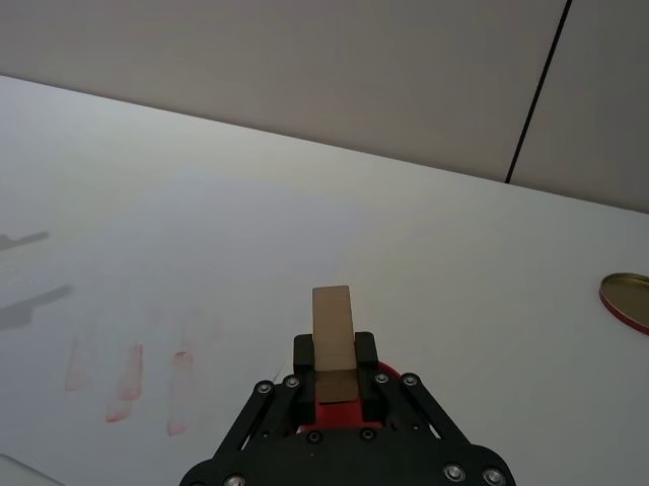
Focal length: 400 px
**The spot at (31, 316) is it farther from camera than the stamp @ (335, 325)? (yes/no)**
Yes

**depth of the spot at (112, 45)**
54.8 cm

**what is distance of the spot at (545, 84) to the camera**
38.3 cm

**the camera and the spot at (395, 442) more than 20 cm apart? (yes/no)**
No

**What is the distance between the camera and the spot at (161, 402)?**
21.9 cm

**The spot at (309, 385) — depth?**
15.0 cm

